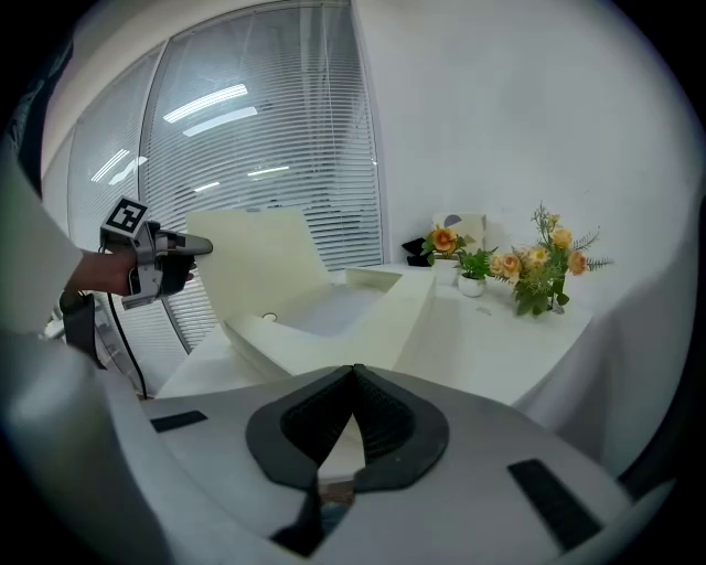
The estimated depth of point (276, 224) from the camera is 12.9in.
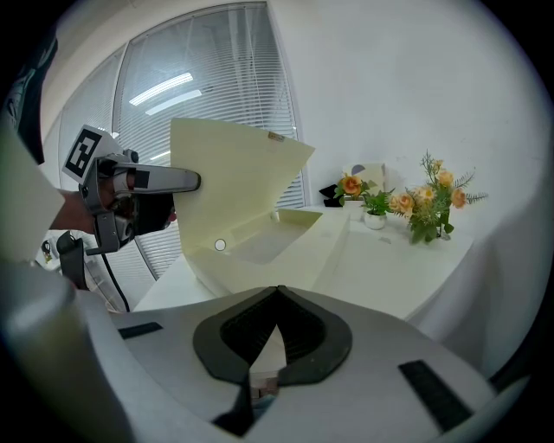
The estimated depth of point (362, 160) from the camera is 21.3in.
